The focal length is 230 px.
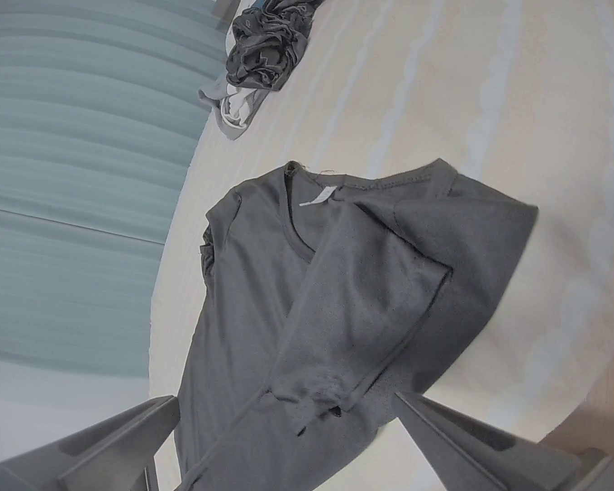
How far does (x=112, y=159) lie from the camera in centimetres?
117.4

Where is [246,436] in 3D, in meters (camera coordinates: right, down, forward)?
(-0.059, 0.195, 0.185)

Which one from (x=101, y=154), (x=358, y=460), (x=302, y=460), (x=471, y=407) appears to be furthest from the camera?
(x=101, y=154)

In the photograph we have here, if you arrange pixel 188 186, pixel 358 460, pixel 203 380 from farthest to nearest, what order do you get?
pixel 188 186 → pixel 203 380 → pixel 358 460

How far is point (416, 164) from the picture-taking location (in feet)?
0.489

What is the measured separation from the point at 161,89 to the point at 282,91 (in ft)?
4.511

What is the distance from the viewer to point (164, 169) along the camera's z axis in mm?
1379

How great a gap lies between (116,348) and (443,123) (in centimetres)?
260.5

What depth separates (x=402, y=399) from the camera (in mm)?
76

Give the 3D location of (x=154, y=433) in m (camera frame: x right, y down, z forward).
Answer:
(-0.054, 0.066, 0.056)

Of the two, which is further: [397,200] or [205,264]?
[205,264]

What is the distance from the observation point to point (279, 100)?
14.25 inches

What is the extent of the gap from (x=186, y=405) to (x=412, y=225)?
19.23 inches

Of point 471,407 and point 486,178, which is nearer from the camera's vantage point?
point 471,407

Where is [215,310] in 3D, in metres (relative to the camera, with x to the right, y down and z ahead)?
(-0.140, 0.098, 0.330)

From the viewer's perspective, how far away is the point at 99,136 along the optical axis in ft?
3.524

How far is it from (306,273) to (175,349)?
53.6 centimetres

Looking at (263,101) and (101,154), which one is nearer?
(263,101)

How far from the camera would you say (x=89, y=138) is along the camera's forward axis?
103.7cm

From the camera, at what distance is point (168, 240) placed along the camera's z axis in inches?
46.87

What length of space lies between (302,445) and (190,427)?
0.331m

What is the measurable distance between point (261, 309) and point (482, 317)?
0.639 feet

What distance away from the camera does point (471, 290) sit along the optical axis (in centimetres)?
9.8
